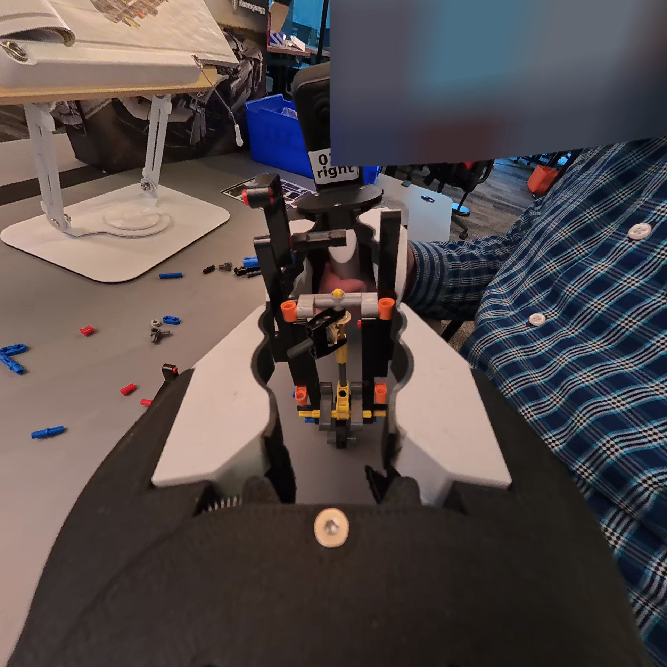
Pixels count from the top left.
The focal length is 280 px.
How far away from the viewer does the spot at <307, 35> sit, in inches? It's 153.4 in away.
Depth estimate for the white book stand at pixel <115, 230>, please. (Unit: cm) Looks like 35.3 cm.
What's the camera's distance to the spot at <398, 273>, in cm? Around 15.1 cm.
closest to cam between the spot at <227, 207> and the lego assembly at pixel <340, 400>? I'd say the lego assembly at pixel <340, 400>.
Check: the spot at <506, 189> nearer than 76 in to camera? No.
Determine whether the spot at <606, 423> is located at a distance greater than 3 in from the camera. Yes.
